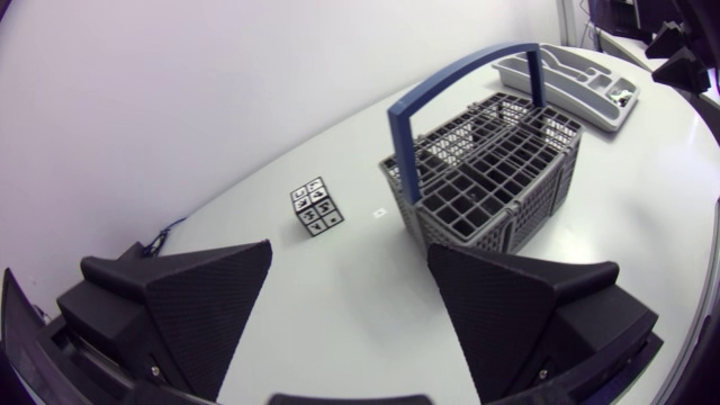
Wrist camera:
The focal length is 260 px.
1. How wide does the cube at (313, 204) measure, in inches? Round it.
2
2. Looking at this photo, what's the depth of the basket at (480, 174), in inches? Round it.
8
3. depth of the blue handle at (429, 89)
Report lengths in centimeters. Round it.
18
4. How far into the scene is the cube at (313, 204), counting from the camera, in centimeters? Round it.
38
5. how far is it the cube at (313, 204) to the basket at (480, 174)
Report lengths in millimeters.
244
